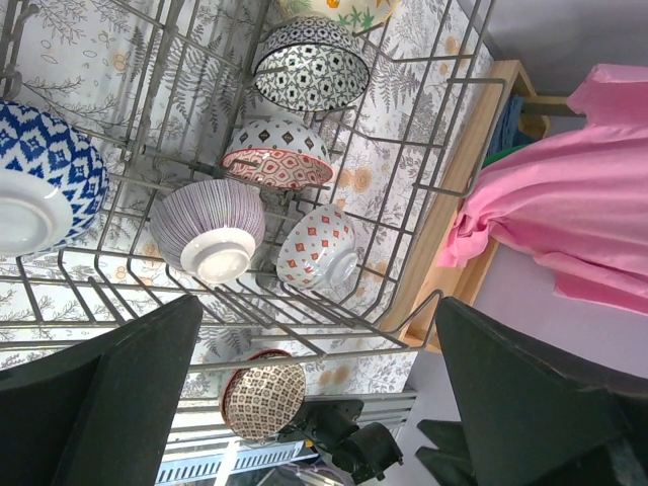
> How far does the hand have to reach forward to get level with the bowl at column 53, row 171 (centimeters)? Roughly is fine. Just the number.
12
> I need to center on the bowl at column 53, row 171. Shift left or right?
left
